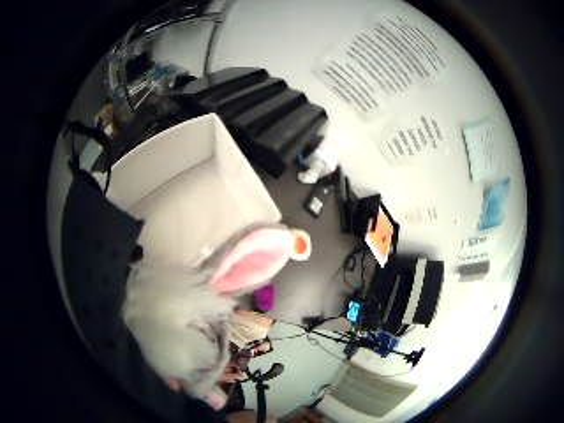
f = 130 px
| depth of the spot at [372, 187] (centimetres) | 60.5 |
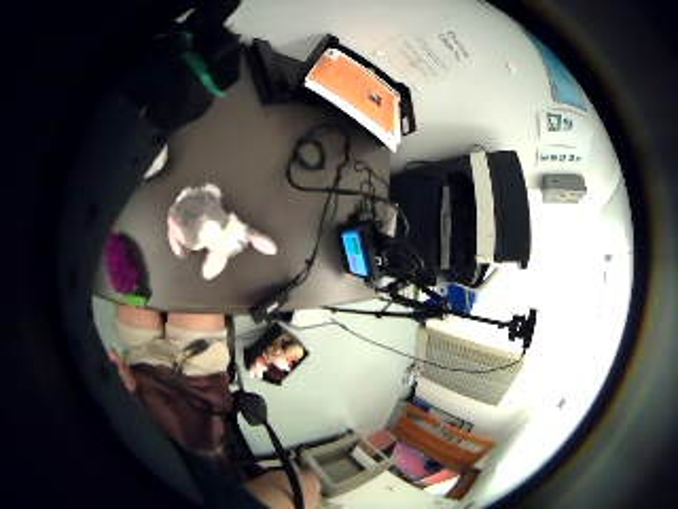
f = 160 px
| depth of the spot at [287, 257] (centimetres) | 34.6 |
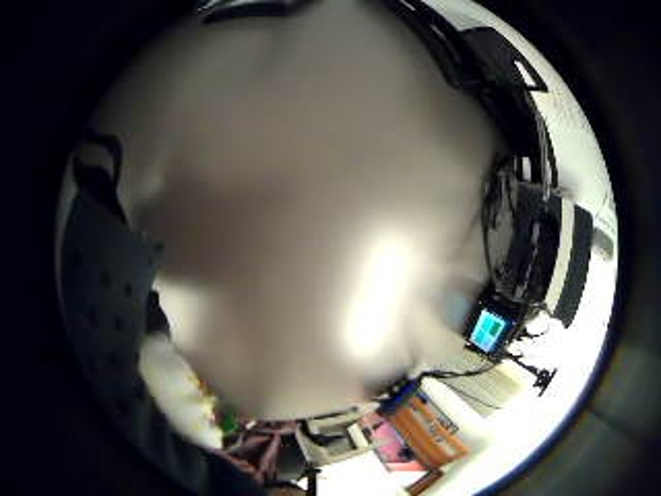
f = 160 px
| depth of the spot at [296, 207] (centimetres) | 8.8 |
